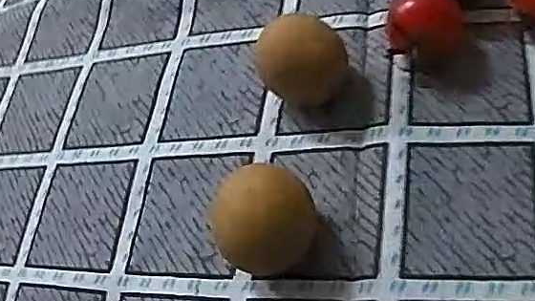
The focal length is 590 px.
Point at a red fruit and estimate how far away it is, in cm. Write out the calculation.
Pixel: (423, 12)
Edges: (388, 20), (462, 20)
Apparent span = 462 - 388 = 74 px
Actual span ≈ 2.1 cm
Depth = focal length * actual span / apparent span = 590 * 2.1 / 74 = 16.7 cm
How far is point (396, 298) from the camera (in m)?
0.14
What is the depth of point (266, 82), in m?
0.16
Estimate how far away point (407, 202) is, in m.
0.15
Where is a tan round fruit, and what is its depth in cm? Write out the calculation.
Pixel: (264, 220)
Edges: (238, 269), (287, 170)
Apparent span = sqrt((287 - 238)^2 + (269 - 170)^2) = 110 px
Actual span ≈ 2.6 cm
Depth = focal length * actual span / apparent span = 590 * 2.6 / 110 = 13.9 cm
